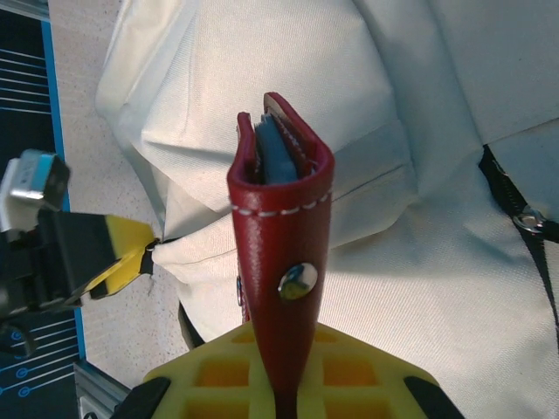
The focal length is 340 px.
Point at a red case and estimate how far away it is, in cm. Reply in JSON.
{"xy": [280, 220], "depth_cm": 4.9}
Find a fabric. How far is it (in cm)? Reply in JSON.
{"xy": [404, 85], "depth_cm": 15.7}
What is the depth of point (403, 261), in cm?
16.3
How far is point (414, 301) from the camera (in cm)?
16.4
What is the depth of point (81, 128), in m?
0.573
